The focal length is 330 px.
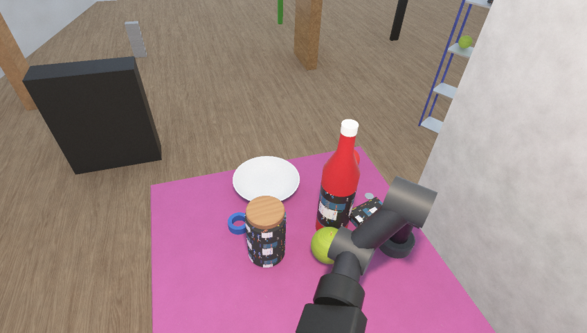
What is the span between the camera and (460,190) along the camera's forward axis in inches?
42.47

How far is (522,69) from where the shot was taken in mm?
803

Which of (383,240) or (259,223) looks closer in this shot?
(383,240)

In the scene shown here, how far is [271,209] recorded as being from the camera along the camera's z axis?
642mm

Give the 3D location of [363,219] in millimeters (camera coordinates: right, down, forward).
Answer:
(164, 125, 786)

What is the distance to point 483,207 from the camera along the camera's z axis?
1.001m

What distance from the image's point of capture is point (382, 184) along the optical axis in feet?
2.987

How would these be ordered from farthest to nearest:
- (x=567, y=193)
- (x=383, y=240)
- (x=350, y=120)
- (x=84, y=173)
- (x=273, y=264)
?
(x=84, y=173) → (x=567, y=193) → (x=273, y=264) → (x=350, y=120) → (x=383, y=240)

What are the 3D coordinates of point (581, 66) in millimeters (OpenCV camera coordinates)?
(591, -206, 683)

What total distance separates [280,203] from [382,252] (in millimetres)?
275

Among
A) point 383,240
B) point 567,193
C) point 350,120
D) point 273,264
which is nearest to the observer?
point 383,240

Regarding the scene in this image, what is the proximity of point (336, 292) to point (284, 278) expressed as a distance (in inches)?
9.29

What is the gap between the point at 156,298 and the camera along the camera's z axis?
0.656 meters

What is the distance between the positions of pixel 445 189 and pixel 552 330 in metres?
0.473

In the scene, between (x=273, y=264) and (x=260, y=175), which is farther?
(x=260, y=175)

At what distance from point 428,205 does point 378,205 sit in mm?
333

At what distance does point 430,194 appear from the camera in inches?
19.66

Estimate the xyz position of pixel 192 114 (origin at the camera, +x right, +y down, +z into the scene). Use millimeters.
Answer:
(-740, -379, 2440)

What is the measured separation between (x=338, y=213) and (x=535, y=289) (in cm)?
61.8

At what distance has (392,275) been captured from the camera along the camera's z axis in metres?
0.712

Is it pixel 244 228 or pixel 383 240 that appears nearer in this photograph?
pixel 383 240

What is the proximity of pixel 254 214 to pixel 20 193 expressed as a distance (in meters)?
1.868

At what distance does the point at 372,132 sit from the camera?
236.3 cm
